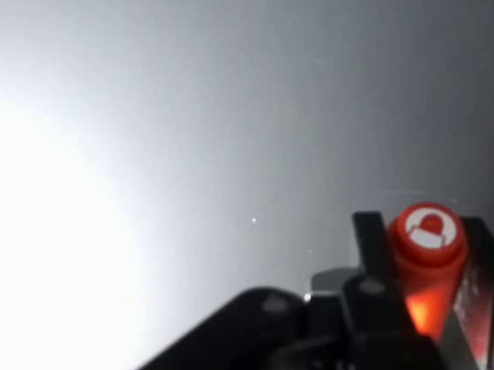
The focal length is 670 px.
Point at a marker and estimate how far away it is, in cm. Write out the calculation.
Position in the image: (428, 257)
Edge pixels: (419, 203), (447, 317)
Apparent size = √((447 − 419)² + (317 − 203)²) = 117 px
Real size ≈ 2.9 cm
Distance = focal length × real size ÷ apparent size = 670 × 2.9 ÷ 117 = 16.6 cm
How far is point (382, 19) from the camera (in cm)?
20.7
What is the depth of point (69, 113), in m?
0.234
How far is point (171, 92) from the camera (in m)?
0.226
